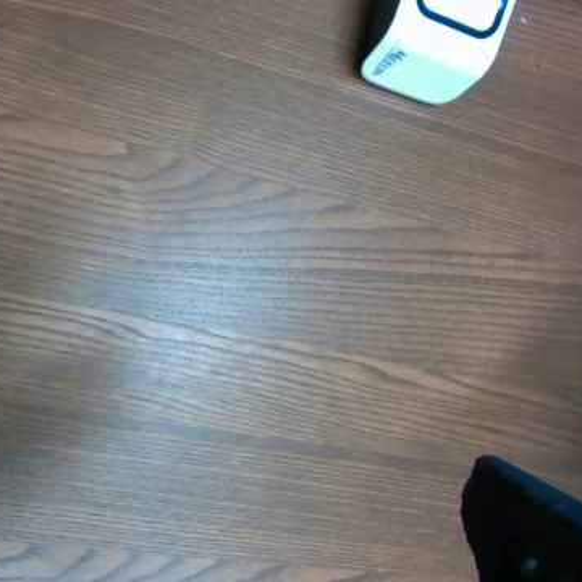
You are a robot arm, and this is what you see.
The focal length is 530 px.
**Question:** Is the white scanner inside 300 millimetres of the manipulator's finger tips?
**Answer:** No

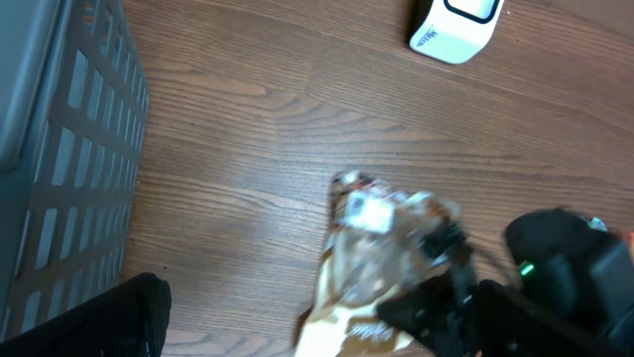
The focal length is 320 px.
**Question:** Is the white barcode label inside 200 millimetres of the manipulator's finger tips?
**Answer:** No

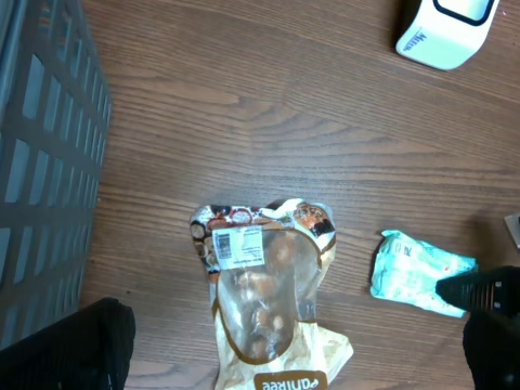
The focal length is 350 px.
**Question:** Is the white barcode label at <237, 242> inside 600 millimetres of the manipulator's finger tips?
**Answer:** Yes

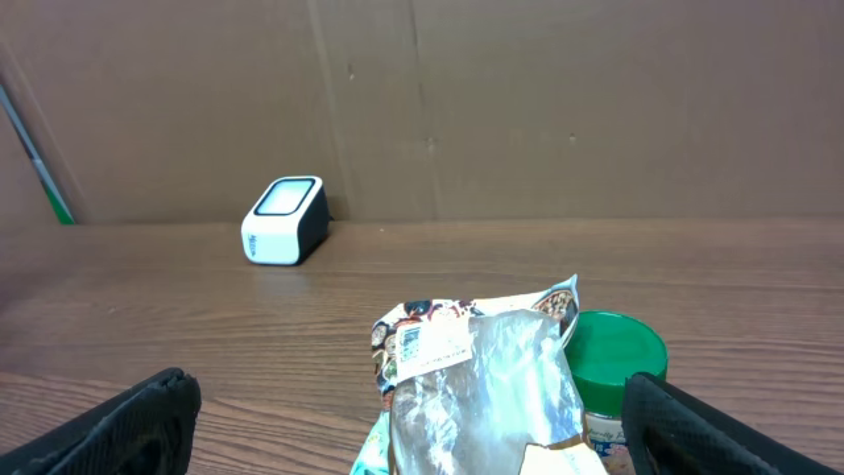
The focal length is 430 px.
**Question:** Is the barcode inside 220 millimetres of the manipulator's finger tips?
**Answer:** Yes

